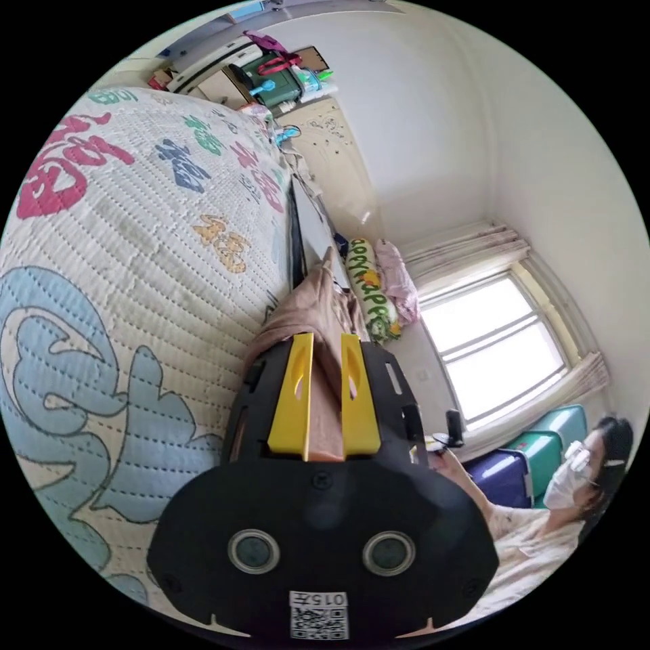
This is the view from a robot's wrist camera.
Measure how much further back the surface at (441, 248) is relative to the surface at (227, 235). Report lengths in m. Digits only.
Answer: 2.1
What distance is there between the surface at (319, 199) and the surface at (227, 235) in m? Digits only.
Answer: 2.1
Looking at this photo, is the surface at (319, 199) farther from the camera than the surface at (190, 286)? Answer yes or no.
Answer: Yes.
what is distance of the surface at (188, 337) to the camera
Report lengths in m. Digits only.
Answer: 0.1
Find the depth of the surface at (432, 332). Report lengths in m. Digits only.
Answer: 2.2
Compute the depth of the surface at (347, 243) in camera coordinates. Report lengths in m. Digits only.
Answer: 2.1
